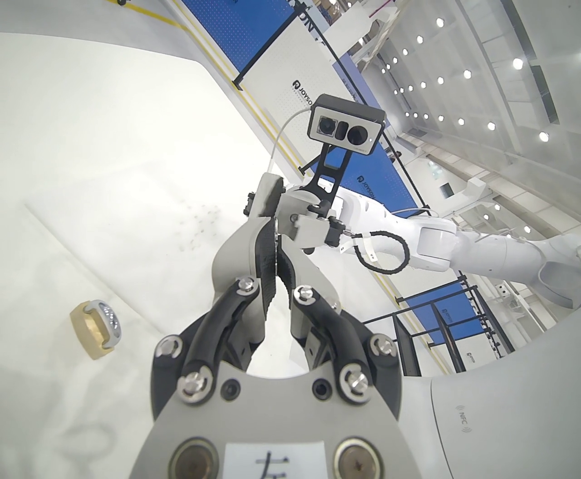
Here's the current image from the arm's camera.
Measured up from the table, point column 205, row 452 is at nineteen centimetres.
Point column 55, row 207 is zero centimetres above the table.
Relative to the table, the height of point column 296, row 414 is twenty-one centimetres.
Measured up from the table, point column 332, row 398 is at twenty-one centimetres.
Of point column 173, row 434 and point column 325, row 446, point column 173, row 434 is lower.
